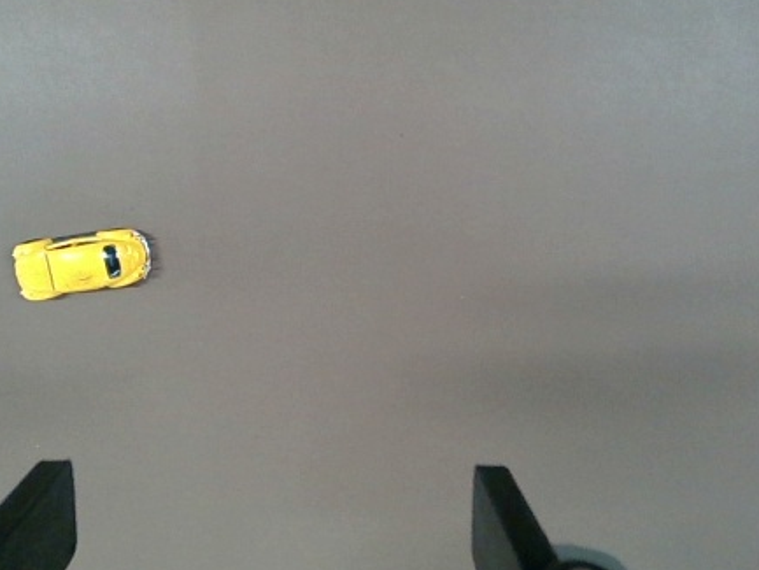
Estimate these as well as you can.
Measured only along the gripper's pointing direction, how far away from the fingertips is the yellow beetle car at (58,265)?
37.0 centimetres
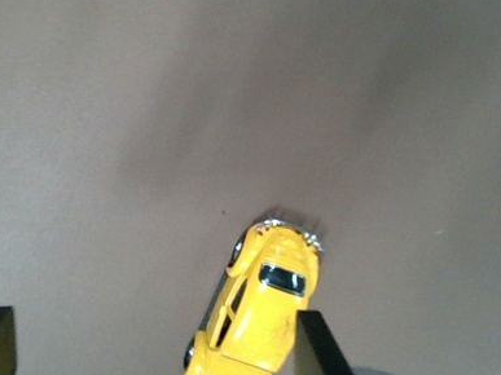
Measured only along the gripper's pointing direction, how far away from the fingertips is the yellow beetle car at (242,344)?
9.0 centimetres
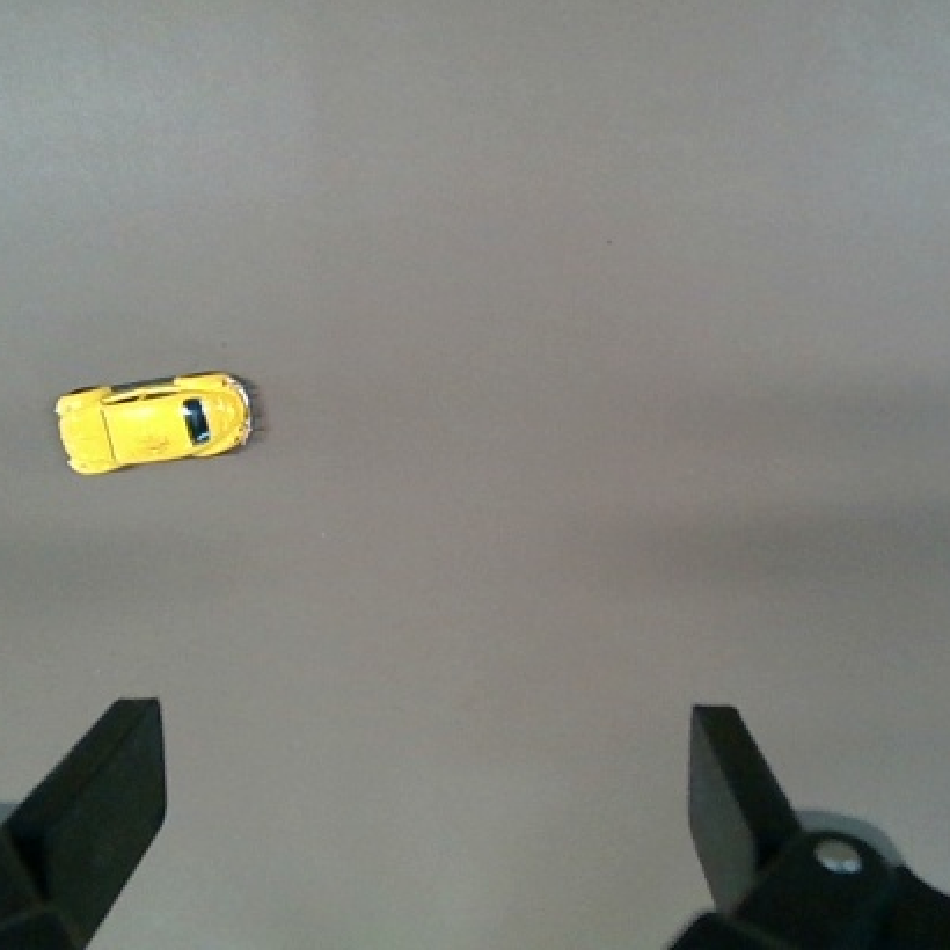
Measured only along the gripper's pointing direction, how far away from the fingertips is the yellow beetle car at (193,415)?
33.3 centimetres
